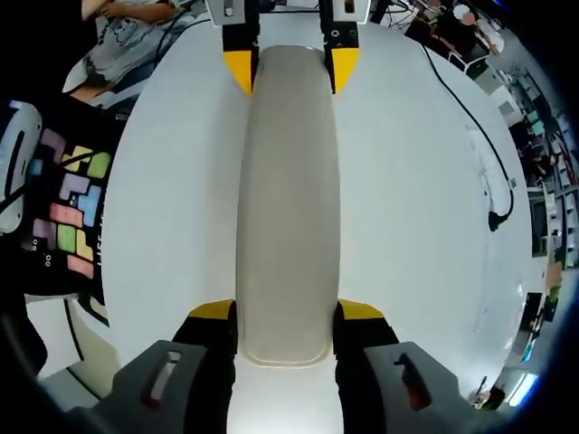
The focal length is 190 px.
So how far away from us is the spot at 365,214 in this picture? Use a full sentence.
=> Judging by eye, the spot at 365,214 is 16.9 cm from the camera.
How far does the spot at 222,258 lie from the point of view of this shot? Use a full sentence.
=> The image puts the spot at 222,258 at a depth of 15.4 cm.
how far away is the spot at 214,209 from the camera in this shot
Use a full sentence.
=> In camera coordinates, the spot at 214,209 has a depth of 16.0 cm.
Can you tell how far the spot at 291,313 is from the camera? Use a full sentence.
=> From the lens, the spot at 291,313 is about 8.5 cm away.
